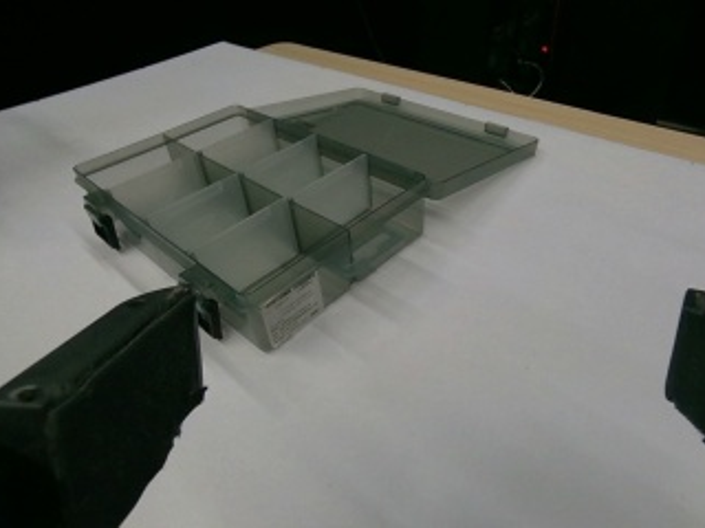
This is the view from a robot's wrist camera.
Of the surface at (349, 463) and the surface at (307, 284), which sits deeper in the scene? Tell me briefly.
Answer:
Probably the surface at (307, 284).
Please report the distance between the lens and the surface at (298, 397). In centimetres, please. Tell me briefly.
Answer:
About 22 centimetres.
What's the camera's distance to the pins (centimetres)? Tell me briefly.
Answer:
I don't see the pins anywhere in the frame.
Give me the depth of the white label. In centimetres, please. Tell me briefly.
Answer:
24 centimetres.
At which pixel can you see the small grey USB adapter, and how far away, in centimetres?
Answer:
This image doesn't seem to have a small grey USB adapter in it.
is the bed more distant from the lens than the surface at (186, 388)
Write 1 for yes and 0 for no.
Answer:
No bed in view, so I can't say.
